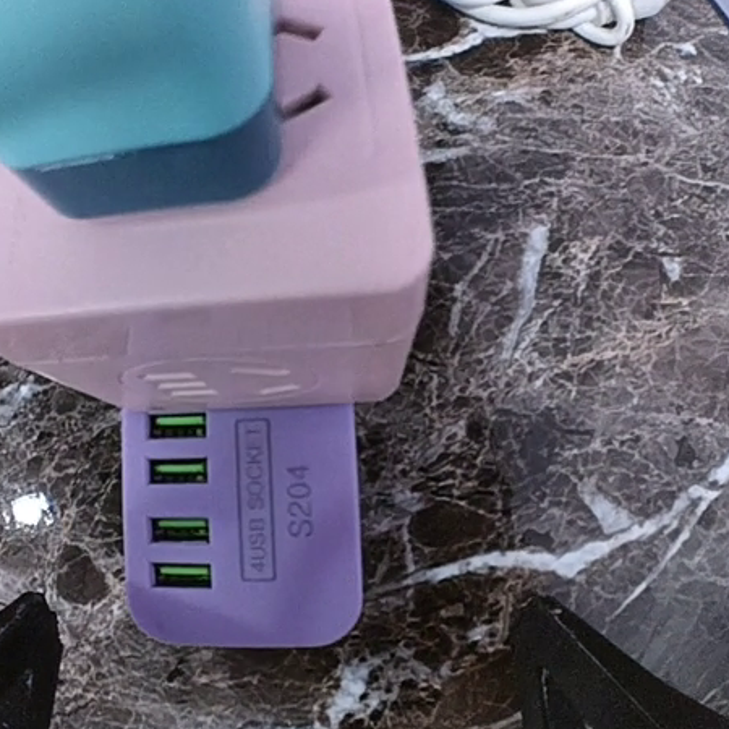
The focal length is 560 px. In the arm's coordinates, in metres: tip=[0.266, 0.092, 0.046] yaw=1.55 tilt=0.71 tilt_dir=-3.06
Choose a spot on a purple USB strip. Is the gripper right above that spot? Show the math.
Purple USB strip: at (247, 532)
Spot straight below the gripper: (293, 626)
Gap right in the image ≈ -0.009 m
Gap up in the image ≈ 0.020 m
Image right, in the arm's axes = (cos(yaw), sin(yaw)) = (cos(1.55), sin(1.55)) = (0.021, 1.000)
Image up, in the arm's axes = (-sin(yaw), cos(yaw)) = (-1.000, 0.021)
Move = gap right * image right + gap up * image up = -0.009 * (0.021, 1.000) + 0.020 * (-1.000, 0.021) = (-0.020, -0.009) m
New position = tip + move = (0.266, 0.092) + (-0.020, -0.009) = (0.246, 0.083) m
Distance to move = sqrt((-0.020)^2 + (-0.009)^2) = 0.022 m
Lined up (within 0.02 m)? 0.022 >= 0.02, so no
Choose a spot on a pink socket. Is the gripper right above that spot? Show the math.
Pink socket: at (206, 271)
Spot straight below the gripper: (293, 626)
Gap right in the image ≈ -0.003 m
Gap up in the image ≈ 0.048 m
Image right, in the arm's axes = (cos(yaw), sin(yaw)) = (cos(1.55), sin(1.55)) = (0.021, 1.000)
Image up, in the arm's axes = (-sin(yaw), cos(yaw)) = (-1.000, 0.021)
Move = gap right * image right + gap up * image up = -0.003 * (0.021, 1.000) + 0.048 * (-1.000, 0.021) = (-0.048, -0.002) m
New position = tip + move = (0.266, 0.092) + (-0.048, -0.002) = (0.218, 0.090) m
Distance to move = sqrt((-0.048)^2 + (-0.002)^2) = 0.048 m
Lined up (within 0.02 m)? 0.048 >= 0.02, so no
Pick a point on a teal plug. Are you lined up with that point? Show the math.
Teal plug: at (91, 76)
Spot straight below the gripper: (293, 626)
Gap right in the image ≈ -0.008 m
Gap up in the image ≈ 0.057 m
Image right, in the arm's axes = (cos(yaw), sin(yaw)) = (cos(1.55), sin(1.55)) = (0.021, 1.000)
Image up, in the arm's axes = (-sin(yaw), cos(yaw)) = (-1.000, 0.021)
Move = gap right * image right + gap up * image up = -0.008 * (0.021, 1.000) + 0.057 * (-1.000, 0.021) = (-0.057, -0.007) m
New position = tip + move = (0.266, 0.092) + (-0.057, -0.007) = (0.209, 0.085) m
Distance to move = sqrt((-0.057)^2 + (-0.007)^2) = 0.057 m
Lined up (within 0.02 m)? 0.057 >= 0.02, so no
